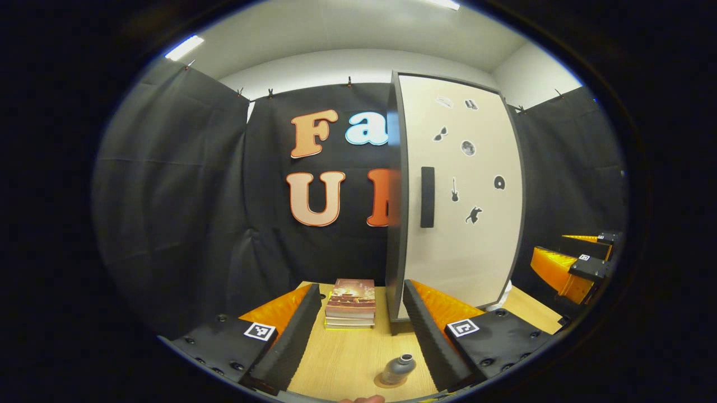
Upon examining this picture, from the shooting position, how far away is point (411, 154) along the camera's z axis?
15.22 inches

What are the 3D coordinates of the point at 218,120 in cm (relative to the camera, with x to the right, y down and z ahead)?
(-77.9, -53.5, 66.2)

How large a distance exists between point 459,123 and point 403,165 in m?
0.21

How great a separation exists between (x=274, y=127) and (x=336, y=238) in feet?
2.79

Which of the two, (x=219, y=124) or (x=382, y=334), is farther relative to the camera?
(x=219, y=124)

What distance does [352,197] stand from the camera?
2.944 feet

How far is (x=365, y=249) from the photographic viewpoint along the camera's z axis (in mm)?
897

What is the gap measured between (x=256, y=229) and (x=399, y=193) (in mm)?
879

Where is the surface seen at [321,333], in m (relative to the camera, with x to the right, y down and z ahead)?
(-0.132, 0.534, 0.481)

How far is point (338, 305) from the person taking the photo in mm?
532

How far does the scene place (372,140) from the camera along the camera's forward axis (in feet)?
2.95

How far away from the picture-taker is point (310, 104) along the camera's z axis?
0.93m

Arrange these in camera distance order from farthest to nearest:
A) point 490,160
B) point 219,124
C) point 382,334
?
point 219,124 > point 382,334 > point 490,160

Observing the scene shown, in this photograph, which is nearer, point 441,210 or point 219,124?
point 441,210

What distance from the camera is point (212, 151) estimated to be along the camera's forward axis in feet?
2.19

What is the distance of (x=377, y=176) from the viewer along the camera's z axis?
34.18 inches

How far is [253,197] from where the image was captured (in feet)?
3.00

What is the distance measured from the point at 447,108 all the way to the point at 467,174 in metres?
0.21

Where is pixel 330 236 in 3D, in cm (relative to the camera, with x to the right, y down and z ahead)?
(-14.2, 19.4, 92.5)

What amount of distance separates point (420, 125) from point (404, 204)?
22.4 centimetres

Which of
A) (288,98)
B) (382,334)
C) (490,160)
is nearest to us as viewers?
(490,160)

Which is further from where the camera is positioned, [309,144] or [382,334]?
[309,144]

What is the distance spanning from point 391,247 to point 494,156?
0.46 metres
